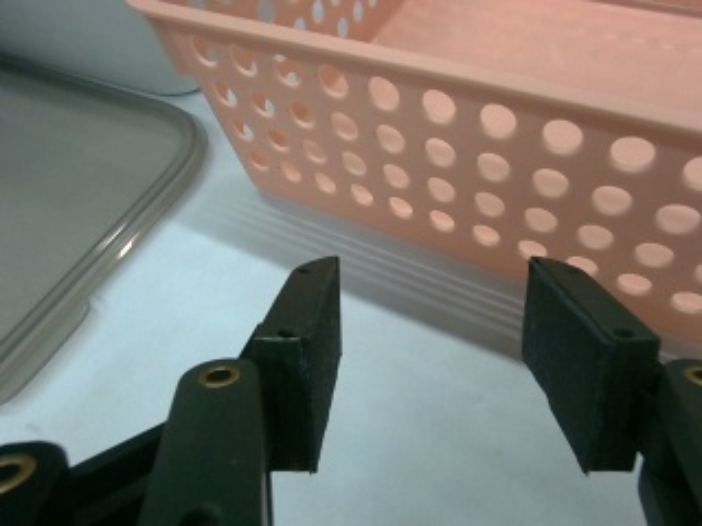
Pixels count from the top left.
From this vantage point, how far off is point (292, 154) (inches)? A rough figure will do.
Approximately 7 in.
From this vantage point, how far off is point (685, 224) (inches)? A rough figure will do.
Approximately 4 in.
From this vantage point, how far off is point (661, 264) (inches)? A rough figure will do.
Approximately 5 in.
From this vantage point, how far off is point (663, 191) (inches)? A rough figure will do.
Approximately 4 in.
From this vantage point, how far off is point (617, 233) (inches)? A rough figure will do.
Approximately 5 in.
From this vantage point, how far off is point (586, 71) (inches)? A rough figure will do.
Approximately 8 in.
